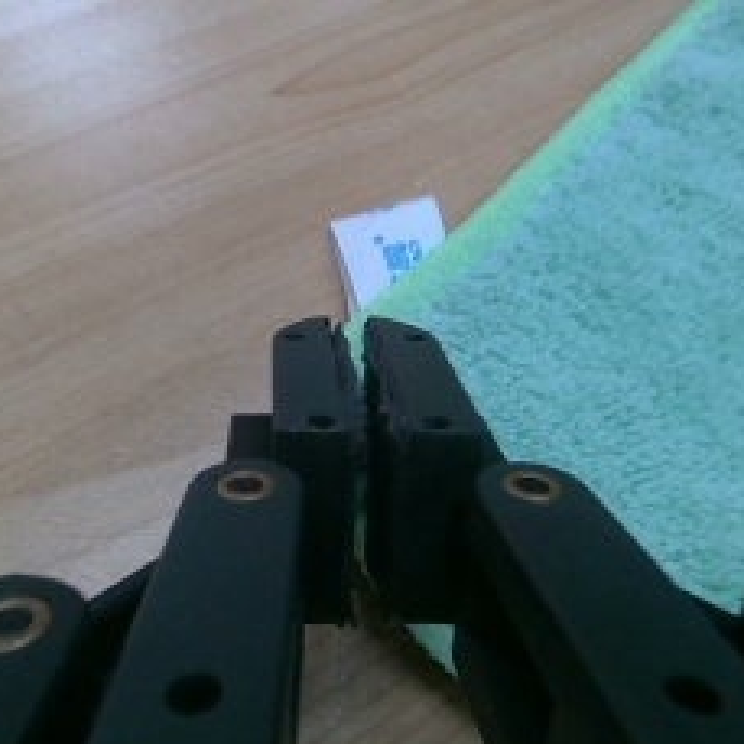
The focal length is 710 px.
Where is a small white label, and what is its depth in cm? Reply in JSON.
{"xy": [384, 235], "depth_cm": 13.6}
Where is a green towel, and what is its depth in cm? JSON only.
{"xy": [700, 303], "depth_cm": 11.8}
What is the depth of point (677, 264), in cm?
12.3
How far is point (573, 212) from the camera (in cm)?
13.0
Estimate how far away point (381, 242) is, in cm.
13.5
